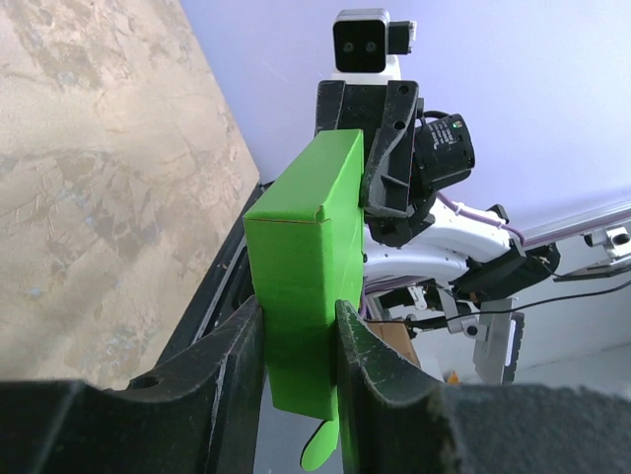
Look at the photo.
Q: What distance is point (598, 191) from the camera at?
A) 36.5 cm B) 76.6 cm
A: B
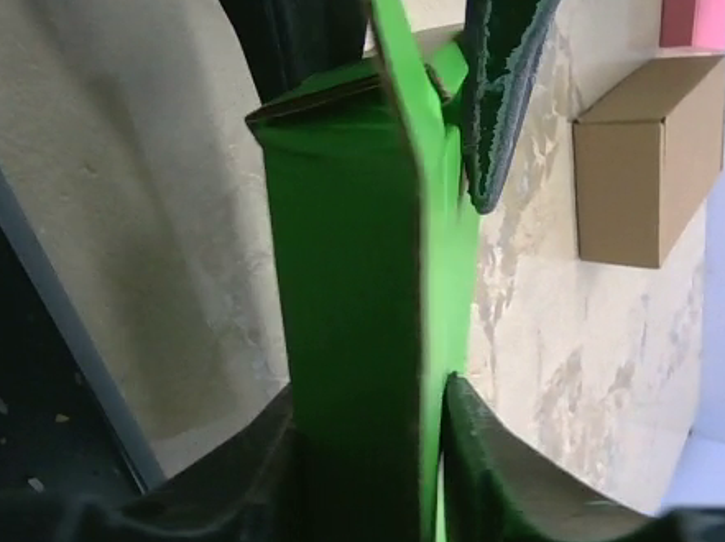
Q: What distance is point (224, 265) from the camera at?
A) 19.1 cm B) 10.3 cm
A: A
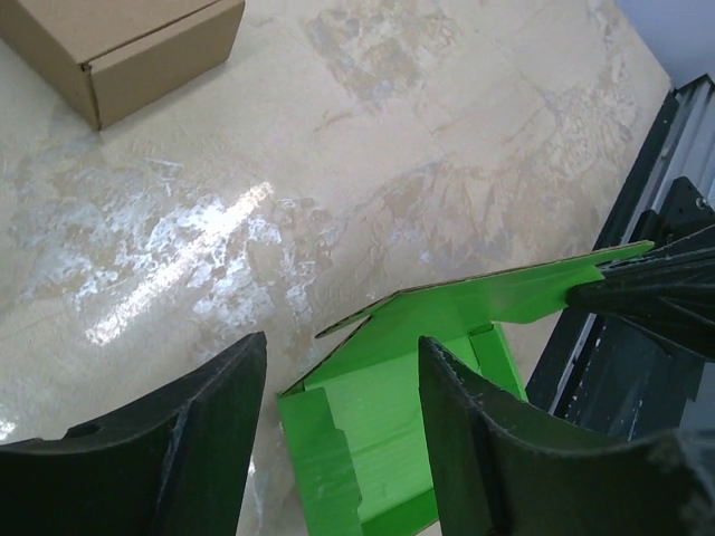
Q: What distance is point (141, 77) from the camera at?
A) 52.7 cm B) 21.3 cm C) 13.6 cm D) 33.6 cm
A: B
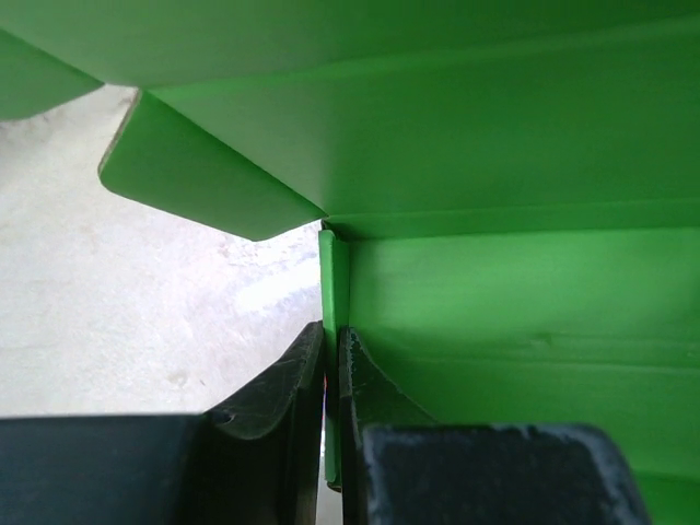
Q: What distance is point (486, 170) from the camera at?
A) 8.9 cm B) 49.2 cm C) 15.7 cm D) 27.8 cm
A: A
